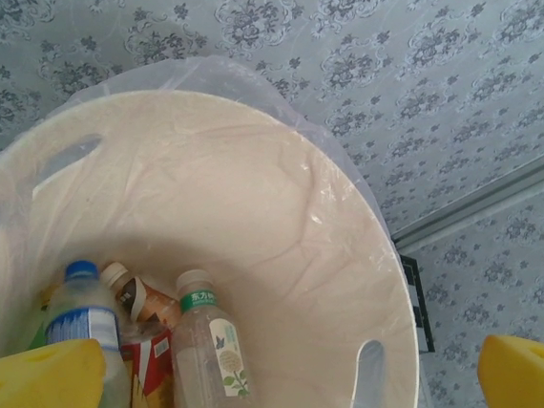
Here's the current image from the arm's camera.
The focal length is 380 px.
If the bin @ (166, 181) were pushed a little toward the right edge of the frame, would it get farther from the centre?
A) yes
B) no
B
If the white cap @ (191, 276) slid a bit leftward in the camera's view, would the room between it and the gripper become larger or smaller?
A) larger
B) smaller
A
